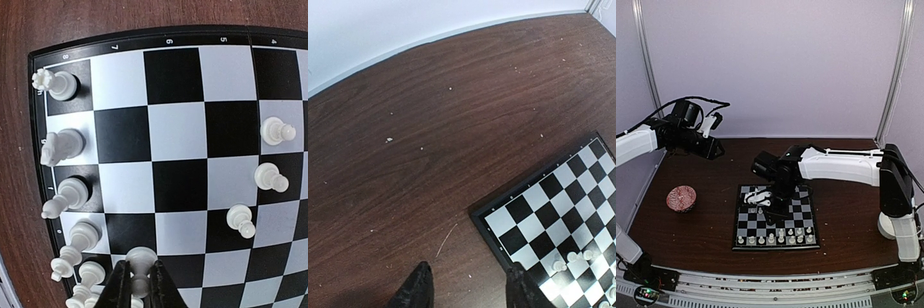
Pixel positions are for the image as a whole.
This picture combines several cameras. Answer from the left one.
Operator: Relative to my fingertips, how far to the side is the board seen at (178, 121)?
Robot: Looks like 0.8 inches right.
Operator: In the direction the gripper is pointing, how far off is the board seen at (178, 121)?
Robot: Looks like 2.0 inches.
